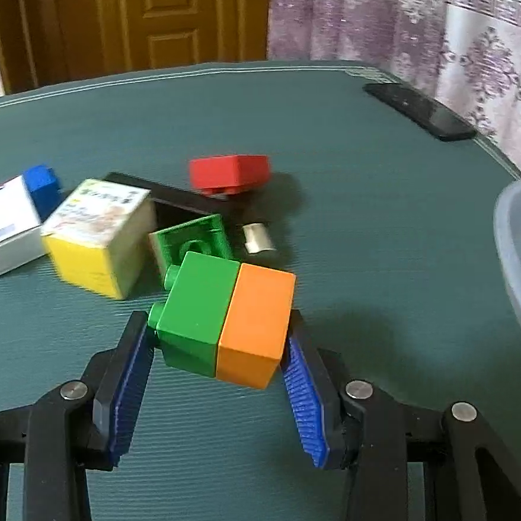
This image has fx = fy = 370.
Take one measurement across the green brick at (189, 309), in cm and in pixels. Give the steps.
Physical size ≈ 4.0 cm
Endpoints: (176, 367), (203, 253)
Apparent size = √((203 - 176)² + (367 - 253)²) = 117 px
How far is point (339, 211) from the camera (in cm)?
25.9
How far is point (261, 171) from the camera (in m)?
0.26
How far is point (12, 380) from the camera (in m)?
0.16
